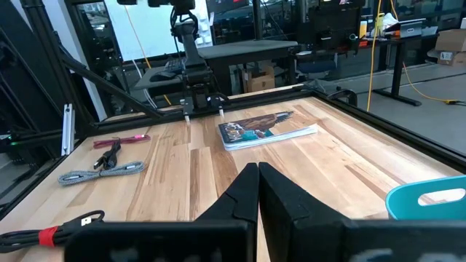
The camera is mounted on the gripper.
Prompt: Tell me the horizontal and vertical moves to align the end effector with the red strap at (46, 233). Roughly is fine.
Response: 26 centimetres to the left; 18 centimetres down

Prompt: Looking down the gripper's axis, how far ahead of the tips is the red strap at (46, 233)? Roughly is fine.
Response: 14 centimetres

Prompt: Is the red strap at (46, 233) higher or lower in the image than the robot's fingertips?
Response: lower

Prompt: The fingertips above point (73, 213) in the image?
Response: yes

